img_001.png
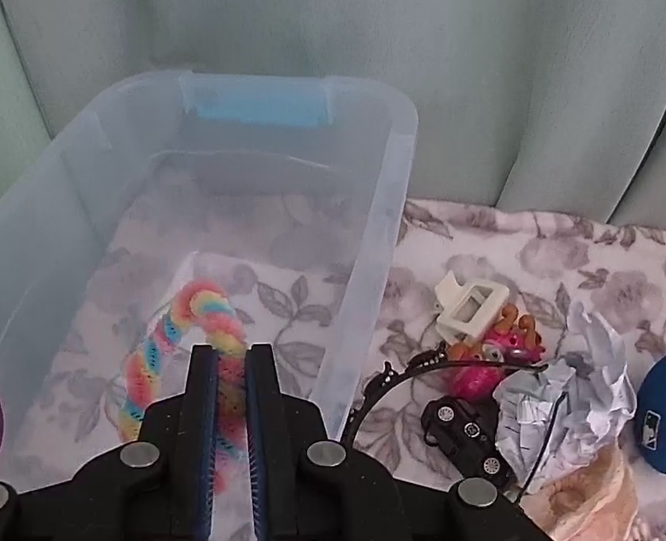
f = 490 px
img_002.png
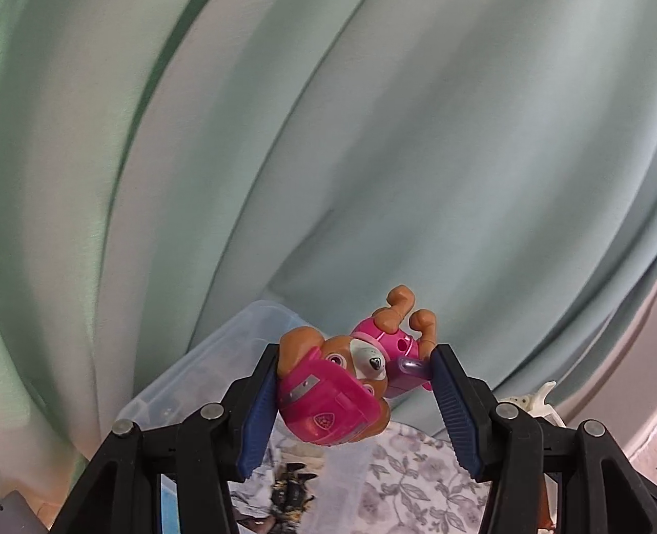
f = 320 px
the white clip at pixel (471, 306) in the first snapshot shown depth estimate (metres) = 0.343
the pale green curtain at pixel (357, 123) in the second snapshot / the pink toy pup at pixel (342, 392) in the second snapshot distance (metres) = 0.332
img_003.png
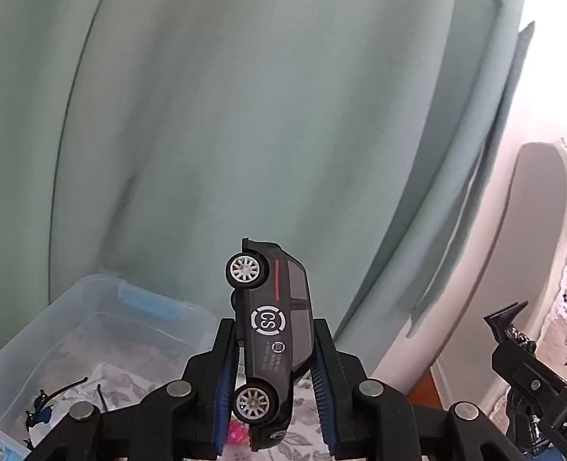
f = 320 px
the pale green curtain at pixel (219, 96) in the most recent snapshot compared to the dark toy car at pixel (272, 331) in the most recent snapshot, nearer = dark toy car
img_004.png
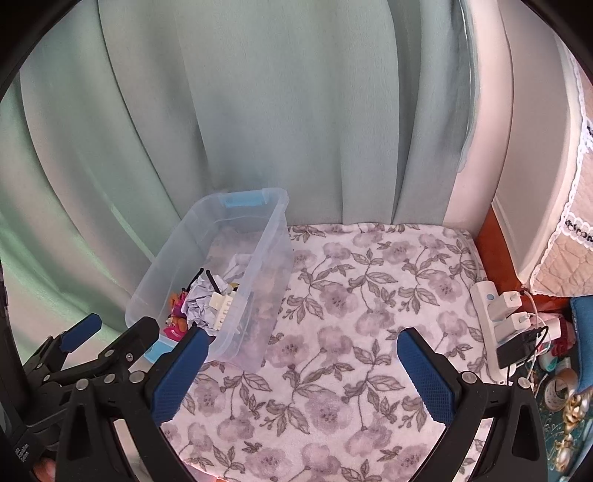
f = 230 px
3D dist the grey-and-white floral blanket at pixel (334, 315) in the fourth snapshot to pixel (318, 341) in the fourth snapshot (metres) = 0.054
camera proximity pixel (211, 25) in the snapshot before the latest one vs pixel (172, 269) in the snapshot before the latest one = pixel (211, 25) in the snapshot before the latest one
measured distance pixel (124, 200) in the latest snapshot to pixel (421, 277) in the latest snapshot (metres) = 0.604
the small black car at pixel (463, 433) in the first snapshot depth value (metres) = 0.280
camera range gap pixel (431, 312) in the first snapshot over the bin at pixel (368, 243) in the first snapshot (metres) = 0.165
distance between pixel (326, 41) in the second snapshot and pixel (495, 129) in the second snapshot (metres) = 0.219
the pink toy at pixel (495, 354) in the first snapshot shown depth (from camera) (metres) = 0.314
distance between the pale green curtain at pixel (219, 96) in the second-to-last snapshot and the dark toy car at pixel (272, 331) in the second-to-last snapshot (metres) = 0.332
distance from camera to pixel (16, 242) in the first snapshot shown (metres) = 0.246
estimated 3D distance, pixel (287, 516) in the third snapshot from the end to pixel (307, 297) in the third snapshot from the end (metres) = 0.298
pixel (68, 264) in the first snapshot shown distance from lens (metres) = 0.310
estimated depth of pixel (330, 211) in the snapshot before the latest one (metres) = 0.423
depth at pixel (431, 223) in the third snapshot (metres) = 0.416
